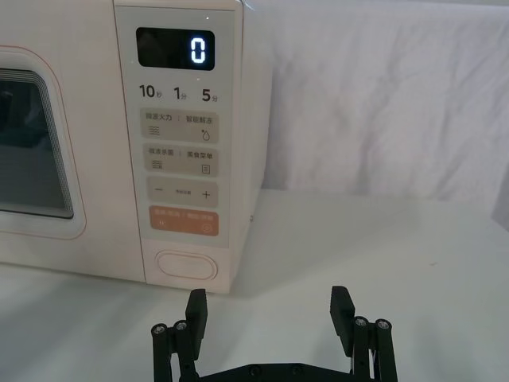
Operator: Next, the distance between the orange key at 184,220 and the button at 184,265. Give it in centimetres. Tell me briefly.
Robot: Straight line: 4.7 cm.
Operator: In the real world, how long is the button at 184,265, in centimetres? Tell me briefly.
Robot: 5.6 cm or so.
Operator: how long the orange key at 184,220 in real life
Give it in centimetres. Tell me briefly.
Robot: Roughly 5.9 cm.
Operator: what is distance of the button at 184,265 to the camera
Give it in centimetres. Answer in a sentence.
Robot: I'd say 28.0 cm.
